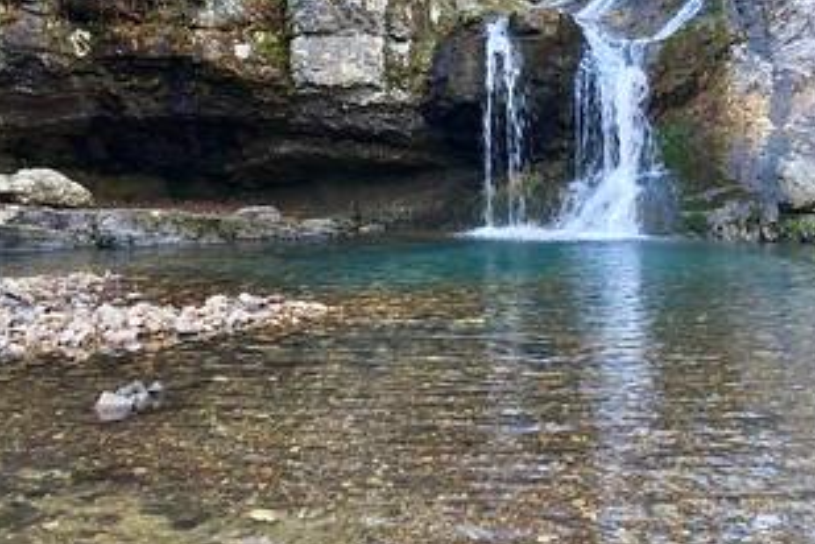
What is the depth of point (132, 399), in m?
5.746
